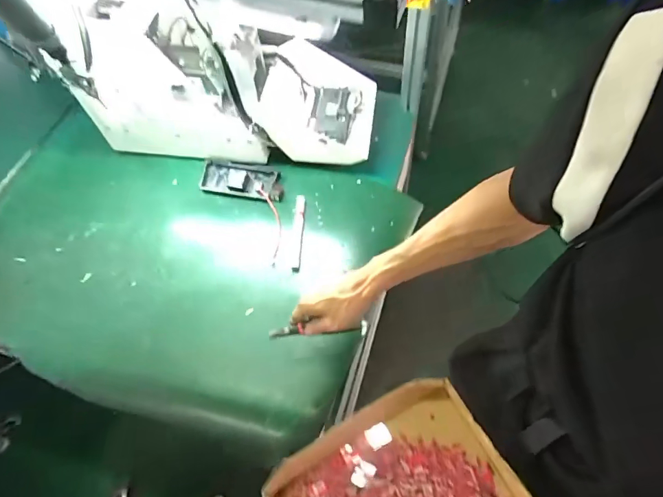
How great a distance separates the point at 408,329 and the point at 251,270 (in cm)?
44.4

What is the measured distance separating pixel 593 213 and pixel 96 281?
805mm

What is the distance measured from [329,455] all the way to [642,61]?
17.49 inches

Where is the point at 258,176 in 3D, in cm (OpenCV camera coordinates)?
(-14.4, -14.4, 88.6)

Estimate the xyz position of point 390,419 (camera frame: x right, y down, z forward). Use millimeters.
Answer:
(67, 192, 480)

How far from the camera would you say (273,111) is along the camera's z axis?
0.871 metres

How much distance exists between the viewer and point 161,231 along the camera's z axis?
0.880 metres

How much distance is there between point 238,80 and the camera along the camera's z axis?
0.811 m

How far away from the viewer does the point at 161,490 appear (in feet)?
4.313

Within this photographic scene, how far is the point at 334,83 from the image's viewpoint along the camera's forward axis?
0.935 meters

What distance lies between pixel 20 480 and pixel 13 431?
6.33 inches

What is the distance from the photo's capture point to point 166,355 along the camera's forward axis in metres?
0.758

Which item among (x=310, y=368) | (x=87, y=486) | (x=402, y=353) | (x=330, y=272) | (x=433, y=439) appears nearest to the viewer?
(x=433, y=439)

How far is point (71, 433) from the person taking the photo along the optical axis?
1465 millimetres

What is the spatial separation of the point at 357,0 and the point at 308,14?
72mm

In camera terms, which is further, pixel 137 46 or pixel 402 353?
pixel 402 353

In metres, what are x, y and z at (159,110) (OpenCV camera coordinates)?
(-0.309, -0.249, 0.816)

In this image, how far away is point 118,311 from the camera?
2.580 ft

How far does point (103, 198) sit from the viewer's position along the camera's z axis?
90.4 cm

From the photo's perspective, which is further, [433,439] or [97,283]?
[97,283]

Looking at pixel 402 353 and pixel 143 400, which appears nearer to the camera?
pixel 143 400

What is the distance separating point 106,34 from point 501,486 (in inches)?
33.20

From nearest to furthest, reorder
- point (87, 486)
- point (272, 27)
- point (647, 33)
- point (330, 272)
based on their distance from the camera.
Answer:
point (647, 33) → point (272, 27) → point (330, 272) → point (87, 486)
